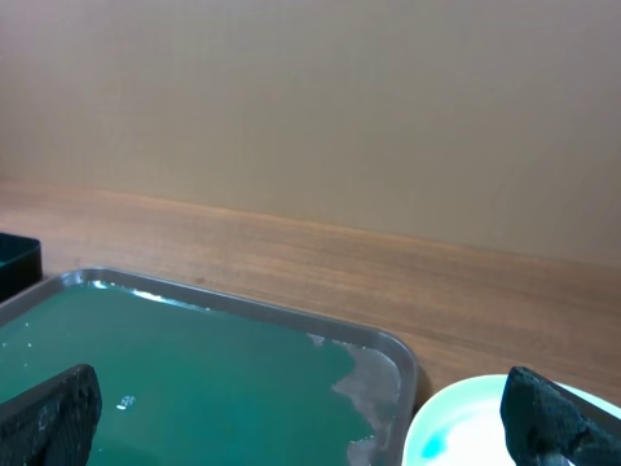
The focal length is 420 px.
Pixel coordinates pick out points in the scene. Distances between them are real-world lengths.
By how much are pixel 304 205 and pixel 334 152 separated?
9.9 cm

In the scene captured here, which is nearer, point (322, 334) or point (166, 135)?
point (322, 334)

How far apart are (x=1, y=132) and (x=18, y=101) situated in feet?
0.310

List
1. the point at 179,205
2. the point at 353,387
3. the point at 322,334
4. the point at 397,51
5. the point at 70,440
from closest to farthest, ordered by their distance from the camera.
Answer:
the point at 70,440 < the point at 353,387 < the point at 322,334 < the point at 397,51 < the point at 179,205

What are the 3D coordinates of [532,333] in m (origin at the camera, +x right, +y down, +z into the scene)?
(0.220, 0.099, 0.419)

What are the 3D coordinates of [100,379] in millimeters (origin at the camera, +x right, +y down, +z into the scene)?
(-175, 122, 344)

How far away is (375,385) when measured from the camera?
0.348m

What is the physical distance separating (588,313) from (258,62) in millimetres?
514

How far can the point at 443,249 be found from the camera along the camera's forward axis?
1.927ft

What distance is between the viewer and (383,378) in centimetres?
35.5

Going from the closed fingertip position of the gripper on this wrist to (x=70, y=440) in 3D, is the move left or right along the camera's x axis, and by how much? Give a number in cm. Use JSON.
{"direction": "left", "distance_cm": 4.6}

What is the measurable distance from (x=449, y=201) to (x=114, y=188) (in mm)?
591

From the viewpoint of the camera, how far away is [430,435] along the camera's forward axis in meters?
0.287

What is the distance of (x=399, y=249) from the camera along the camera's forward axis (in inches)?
23.01

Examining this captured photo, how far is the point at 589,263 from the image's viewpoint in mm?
556

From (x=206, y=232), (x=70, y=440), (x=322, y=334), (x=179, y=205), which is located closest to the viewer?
(x=70, y=440)

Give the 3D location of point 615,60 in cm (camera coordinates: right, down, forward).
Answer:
(33.4, -19.0, 46.2)

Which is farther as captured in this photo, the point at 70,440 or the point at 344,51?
the point at 344,51

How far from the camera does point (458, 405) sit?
1.000ft

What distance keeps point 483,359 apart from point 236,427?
8.93 inches

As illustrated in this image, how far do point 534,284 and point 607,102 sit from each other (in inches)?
8.75

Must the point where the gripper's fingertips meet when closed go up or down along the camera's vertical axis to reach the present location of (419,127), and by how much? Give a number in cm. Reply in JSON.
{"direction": "up", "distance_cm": 17.4}

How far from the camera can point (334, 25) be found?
53.9 centimetres

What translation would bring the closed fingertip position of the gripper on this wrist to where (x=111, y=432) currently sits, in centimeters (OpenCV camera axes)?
(-14.1, 11.0, 20.3)

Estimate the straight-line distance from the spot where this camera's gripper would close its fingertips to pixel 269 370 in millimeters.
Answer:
281

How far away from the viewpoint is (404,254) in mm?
568

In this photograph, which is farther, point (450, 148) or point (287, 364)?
point (450, 148)
